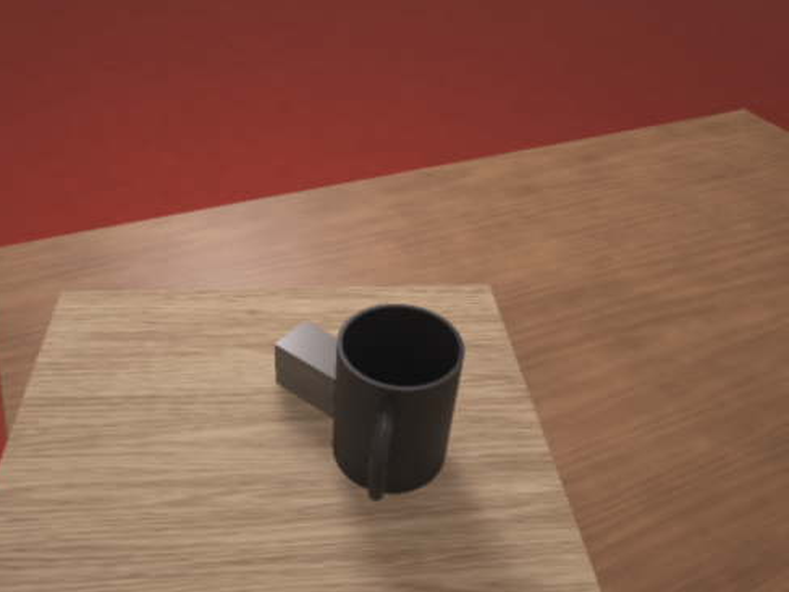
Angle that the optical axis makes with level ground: 38°
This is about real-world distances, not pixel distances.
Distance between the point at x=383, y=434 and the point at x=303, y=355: 132 mm
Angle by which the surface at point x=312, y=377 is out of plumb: 1°
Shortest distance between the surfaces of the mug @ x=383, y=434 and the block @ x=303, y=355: 7 mm
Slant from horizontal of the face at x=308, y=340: 0°
